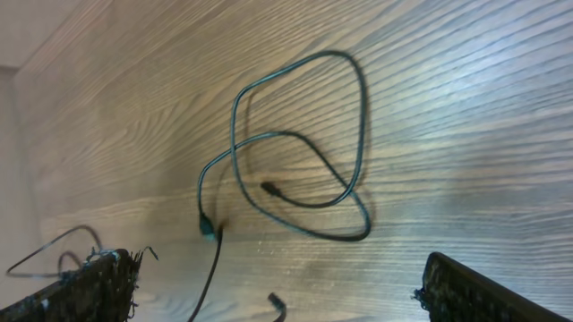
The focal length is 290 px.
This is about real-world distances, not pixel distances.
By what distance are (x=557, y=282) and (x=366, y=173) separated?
0.515 feet

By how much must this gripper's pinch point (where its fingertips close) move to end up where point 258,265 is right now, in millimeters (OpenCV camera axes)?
(-31, 96, 263)

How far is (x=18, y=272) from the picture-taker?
2.281 ft

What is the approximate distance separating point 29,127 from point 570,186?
98.2 centimetres

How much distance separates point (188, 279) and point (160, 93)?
0.281 metres

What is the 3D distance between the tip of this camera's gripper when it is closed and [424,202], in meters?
0.199

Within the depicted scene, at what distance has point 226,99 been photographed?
14.25 inches

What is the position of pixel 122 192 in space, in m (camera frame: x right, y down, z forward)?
(-0.285, 0.059, 0.510)

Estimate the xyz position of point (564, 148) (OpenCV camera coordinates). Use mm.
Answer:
(196, -7, 201)

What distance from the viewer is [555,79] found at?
0.659 ft

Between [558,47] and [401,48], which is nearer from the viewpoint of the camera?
[558,47]

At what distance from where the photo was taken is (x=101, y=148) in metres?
0.534

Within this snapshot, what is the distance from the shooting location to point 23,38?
0.645 m

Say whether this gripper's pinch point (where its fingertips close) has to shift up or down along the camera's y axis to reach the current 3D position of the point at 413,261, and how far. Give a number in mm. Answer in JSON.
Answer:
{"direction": "down", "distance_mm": 58}

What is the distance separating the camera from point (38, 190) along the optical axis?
716 mm

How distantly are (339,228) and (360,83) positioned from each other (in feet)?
0.474

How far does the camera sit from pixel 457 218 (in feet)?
0.787

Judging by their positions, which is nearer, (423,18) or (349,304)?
(423,18)

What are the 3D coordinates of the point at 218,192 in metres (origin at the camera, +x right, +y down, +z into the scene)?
(-0.087, 0.044, 0.384)

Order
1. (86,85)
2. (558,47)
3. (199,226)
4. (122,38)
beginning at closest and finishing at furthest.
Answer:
(558,47), (199,226), (122,38), (86,85)

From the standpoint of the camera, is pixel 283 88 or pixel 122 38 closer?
pixel 283 88

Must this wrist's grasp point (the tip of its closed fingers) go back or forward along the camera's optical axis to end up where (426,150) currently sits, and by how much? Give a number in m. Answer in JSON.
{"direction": "forward", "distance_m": 0.153}

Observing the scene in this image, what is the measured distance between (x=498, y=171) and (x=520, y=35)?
0.100 m

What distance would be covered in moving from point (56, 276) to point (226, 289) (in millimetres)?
579

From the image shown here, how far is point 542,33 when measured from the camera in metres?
0.202

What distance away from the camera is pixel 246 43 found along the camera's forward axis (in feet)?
1.111

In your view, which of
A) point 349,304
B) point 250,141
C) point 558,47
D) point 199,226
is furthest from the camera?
point 199,226
